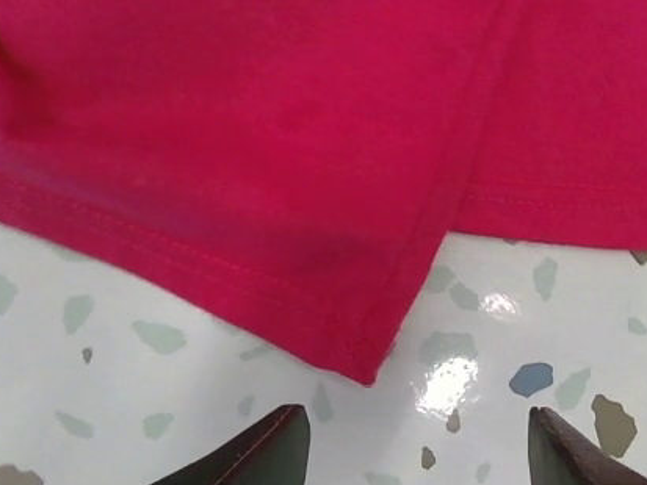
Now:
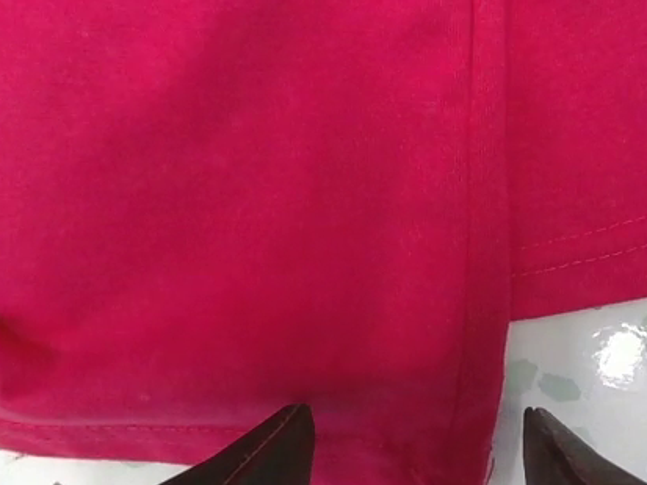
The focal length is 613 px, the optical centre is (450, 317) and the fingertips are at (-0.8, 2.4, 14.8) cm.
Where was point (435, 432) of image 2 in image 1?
[365, 300]
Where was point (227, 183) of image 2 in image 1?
[270, 40]
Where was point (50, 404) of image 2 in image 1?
[38, 162]
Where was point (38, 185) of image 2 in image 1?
out of view
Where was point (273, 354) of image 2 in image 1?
[256, 191]
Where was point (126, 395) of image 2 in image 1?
[118, 177]
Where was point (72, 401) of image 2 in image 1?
[60, 167]
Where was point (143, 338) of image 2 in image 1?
[147, 138]
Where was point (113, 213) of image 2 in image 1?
[167, 22]
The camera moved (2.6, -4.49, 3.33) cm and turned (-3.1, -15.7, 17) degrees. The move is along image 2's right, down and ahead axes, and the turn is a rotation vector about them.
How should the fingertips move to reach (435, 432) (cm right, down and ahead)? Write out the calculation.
In image 1: (365, 300)
Lens distortion: small
Corrected for the turn = (365, 300) rotated by (3.1, 15.7, -17) degrees = (525, 268)
Parallax in y = 268 − 432 = -164 px
Pixels from centre = 268 − 317 = -49 px
Depth = (focal length × move down − pixels from centre × move ahead) ÷ parallax = (613 × (-4.49) − (-49) × 3.33) ÷ (-164) = (-2752.37 − (-163.17)) ÷ (-164) = -2589.2 ÷ (-164) = 15.8 cm
Right of the camera = (x − centre x) × depth ÷ focal length = (435 − 450) × 15.8 ÷ 613 = -0.4 cm
Down from the camera = (y − centre y) × depth ÷ focal length = (432 − 317) × 15.8 ÷ 613 = 3.0 cm
From the fingertips = (right, down, depth) − fingertips = (-0.4, 3.0, 15.8) − (-0.8, 2.4, 14.8) = (0.4, 0.6, 1.0) cm
Between the fingers? maybe
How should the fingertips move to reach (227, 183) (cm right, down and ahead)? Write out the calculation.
In image 1: (270, 40)
Lens distortion: small
Corrected for the turn = (270, 40) rotated by (3.1, 15.7, -17) degrees = (364, 56)
Parallax in x = 364 − 227 = 137 px
Pixels from centre = 364 − 450 = -86 px
Depth = (focal length × move right − pixels from centre × move ahead) ÷ parallax = (613 × 2.6 − (-86) × 3.33) ÷ 137 = (1593.8 − (-286.38)) ÷ 137 = 1880.18 ÷ 137 = 13.7 cm
Right of the camera = (x − centre x) × depth ÷ focal length = (227 − 450) × 13.7 ÷ 613 = -5.0 cm
Down from the camera = (y − centre y) × depth ÷ focal length = (183 − 317) × 13.7 ÷ 613 = -3.0 cm
From the fingertips = (right, down, depth) − fingertips = (-5.0, -3.0, 13.7) − (-0.8, 2.4, 14.8) = (-4.2, -5.4, -1.1) cm
Between the fingers? no
